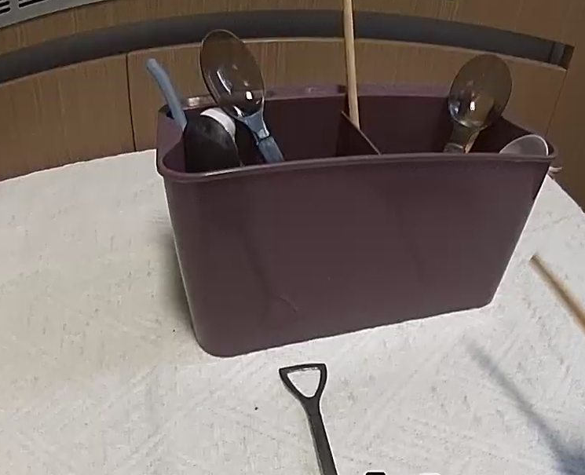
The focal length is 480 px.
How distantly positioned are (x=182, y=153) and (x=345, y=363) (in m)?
0.125

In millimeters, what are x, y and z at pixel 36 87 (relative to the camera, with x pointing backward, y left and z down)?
(-372, 228, -143)

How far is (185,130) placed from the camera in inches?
8.47

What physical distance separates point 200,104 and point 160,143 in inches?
1.87

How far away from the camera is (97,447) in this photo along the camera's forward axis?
0.189 metres

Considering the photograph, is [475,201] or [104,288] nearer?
[475,201]

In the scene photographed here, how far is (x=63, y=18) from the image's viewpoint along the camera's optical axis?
0.343 metres

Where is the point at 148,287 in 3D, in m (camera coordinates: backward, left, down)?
(-0.272, 0.084, 0.025)

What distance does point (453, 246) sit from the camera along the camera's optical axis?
22.5 cm

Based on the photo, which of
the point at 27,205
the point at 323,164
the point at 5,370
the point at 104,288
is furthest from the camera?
the point at 27,205

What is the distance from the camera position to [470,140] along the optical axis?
9.88 inches

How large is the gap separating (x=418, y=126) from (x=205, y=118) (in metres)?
0.117

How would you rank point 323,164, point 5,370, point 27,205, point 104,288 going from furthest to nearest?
point 27,205, point 104,288, point 5,370, point 323,164

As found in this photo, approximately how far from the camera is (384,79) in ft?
1.392

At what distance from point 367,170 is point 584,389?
166 millimetres

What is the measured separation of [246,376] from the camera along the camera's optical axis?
22.1cm

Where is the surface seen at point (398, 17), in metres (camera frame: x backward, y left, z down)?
(-0.399, -0.082, -0.203)

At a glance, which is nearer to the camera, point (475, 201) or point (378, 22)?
point (475, 201)

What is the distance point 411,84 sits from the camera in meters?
0.430

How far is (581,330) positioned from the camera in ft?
0.818

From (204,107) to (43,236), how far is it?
0.558 ft

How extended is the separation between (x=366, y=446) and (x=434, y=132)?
0.175m

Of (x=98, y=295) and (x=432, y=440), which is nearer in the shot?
(x=432, y=440)
